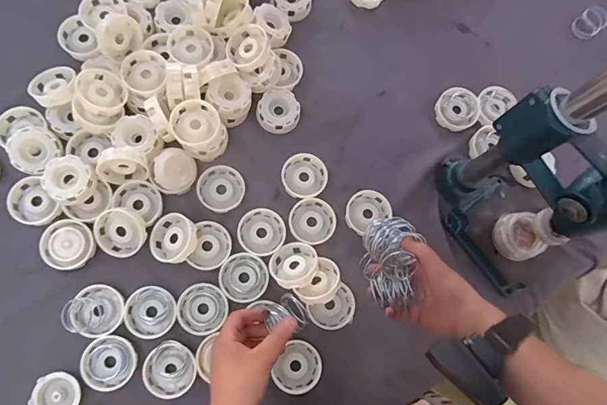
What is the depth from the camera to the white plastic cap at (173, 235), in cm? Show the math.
Opposite edges: (173, 212), (173, 264)
True size parallel to the image plane ~ 7.1 cm
Size in pixels = 264 - 212 = 52 px
Focal length ~ 410 px
Depth = focal length * true size / size in pixels = 410 * 7.1 / 52 = 56.0 cm
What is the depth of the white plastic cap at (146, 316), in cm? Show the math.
Opposite edges: (150, 285), (150, 340)
True size parallel to the image plane ~ 7.3 cm
Size in pixels = 340 - 285 = 55 px
Depth = focal length * true size / size in pixels = 410 * 7.3 / 55 = 54.4 cm
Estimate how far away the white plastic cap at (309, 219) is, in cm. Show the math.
Opposite edges: (288, 221), (336, 221)
True size parallel to the image plane ~ 7.1 cm
Size in pixels = 336 - 288 = 48 px
Depth = focal length * true size / size in pixels = 410 * 7.1 / 48 = 60.6 cm
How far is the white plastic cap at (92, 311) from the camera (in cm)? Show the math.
Opposite edges: (67, 311), (124, 311)
True size parallel to the image plane ~ 7.6 cm
Size in pixels = 124 - 67 = 57 px
Depth = focal length * true size / size in pixels = 410 * 7.6 / 57 = 54.7 cm
